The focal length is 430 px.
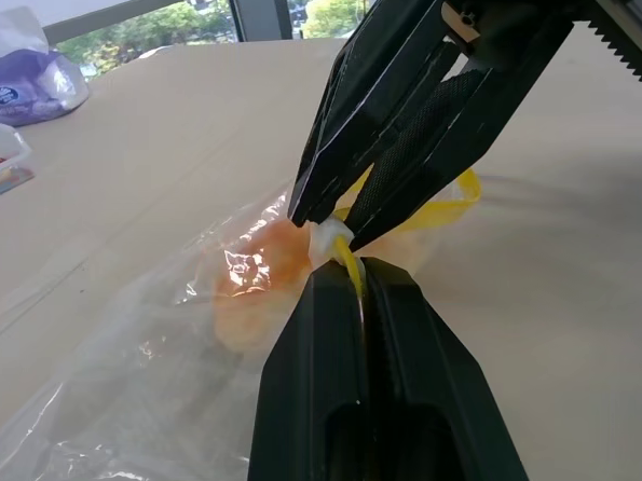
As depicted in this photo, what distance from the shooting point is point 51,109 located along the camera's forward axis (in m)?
0.46

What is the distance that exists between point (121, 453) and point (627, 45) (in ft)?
0.64

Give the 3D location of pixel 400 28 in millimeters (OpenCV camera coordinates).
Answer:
(17, -45, 90)

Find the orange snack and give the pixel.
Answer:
(254, 286)

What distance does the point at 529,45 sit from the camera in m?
0.11

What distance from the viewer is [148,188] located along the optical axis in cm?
30.8

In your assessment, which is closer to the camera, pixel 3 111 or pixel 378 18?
pixel 378 18

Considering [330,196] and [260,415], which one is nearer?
[260,415]

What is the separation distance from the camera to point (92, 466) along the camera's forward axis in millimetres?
145

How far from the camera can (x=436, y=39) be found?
0.09 metres

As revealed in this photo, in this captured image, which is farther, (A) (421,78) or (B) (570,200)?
(B) (570,200)

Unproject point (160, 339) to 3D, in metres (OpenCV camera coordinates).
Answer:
(-0.070, 0.043, 0.185)

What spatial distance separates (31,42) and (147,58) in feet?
0.58

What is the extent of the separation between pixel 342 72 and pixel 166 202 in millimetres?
225

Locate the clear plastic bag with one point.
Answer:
[161,376]

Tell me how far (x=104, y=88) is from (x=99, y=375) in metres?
0.47

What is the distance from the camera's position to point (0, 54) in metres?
0.46

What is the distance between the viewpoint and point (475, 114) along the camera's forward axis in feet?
0.34

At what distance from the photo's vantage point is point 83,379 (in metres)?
0.18
